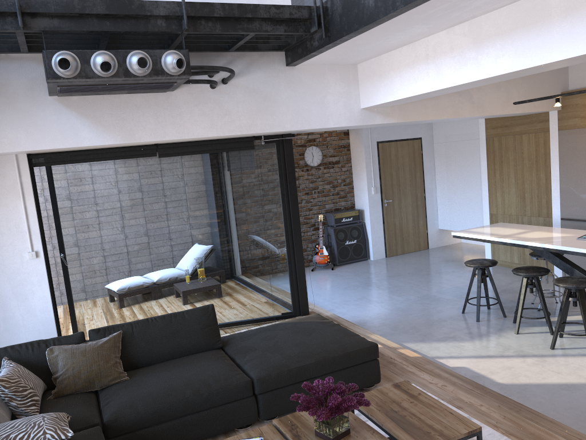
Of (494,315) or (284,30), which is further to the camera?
(494,315)

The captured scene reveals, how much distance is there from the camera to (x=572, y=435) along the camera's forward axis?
317 centimetres

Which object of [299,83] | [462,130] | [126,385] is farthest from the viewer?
[462,130]

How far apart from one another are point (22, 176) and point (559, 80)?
6.27 m

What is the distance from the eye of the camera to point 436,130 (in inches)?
373

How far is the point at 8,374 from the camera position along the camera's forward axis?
308 centimetres

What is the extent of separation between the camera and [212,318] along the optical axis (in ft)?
13.2

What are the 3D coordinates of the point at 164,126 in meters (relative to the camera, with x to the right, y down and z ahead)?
(-1.13, -0.89, 4.47)

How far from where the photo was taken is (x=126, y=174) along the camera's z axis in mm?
5365

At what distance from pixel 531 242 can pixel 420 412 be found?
304 cm

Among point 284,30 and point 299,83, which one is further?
point 299,83

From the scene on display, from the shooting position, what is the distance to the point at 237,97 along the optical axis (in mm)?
4726

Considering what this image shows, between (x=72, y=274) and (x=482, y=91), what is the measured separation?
199 inches

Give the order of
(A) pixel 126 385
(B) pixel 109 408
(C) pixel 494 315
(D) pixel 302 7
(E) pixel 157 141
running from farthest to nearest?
(C) pixel 494 315 > (E) pixel 157 141 > (D) pixel 302 7 > (A) pixel 126 385 > (B) pixel 109 408

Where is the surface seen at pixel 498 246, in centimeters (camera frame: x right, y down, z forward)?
(317, 29, 783)

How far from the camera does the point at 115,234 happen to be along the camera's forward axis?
5425mm

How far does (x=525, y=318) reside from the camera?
5107 millimetres

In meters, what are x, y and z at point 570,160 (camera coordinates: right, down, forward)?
(3.56, -0.86, 6.52)

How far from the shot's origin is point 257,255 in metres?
5.66

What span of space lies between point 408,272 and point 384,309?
1860 millimetres

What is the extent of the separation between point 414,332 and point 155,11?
13.1 feet

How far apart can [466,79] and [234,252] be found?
2978 millimetres

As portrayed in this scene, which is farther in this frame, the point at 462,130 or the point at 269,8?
the point at 462,130
